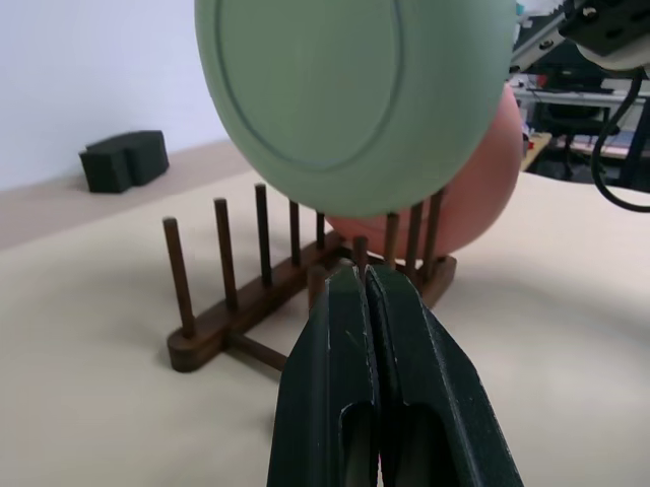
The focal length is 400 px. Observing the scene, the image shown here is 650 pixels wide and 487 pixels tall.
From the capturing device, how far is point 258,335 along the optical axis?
277 millimetres

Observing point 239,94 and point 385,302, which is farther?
point 239,94

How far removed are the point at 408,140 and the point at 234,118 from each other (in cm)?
11.2

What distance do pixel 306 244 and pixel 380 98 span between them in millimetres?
222

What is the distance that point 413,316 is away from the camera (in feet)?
0.240

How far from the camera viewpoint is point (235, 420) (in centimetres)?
21.1

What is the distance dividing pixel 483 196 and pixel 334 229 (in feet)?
0.444

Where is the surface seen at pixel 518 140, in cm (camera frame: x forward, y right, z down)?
(26.0, 12.8, -6.9)

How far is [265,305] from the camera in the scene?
0.294 m

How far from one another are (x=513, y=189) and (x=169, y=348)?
25.3 cm

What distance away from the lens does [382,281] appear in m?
0.084

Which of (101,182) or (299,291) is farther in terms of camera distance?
(101,182)

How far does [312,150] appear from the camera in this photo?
0.225 meters

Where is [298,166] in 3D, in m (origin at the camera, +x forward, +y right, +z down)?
(0.236, -0.014, -0.046)

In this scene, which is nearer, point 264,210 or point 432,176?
point 432,176

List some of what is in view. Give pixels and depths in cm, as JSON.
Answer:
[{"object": "rack", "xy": [235, 303], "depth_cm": 27.9}]

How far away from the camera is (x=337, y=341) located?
6.7cm

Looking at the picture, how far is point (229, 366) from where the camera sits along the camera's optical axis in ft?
0.818
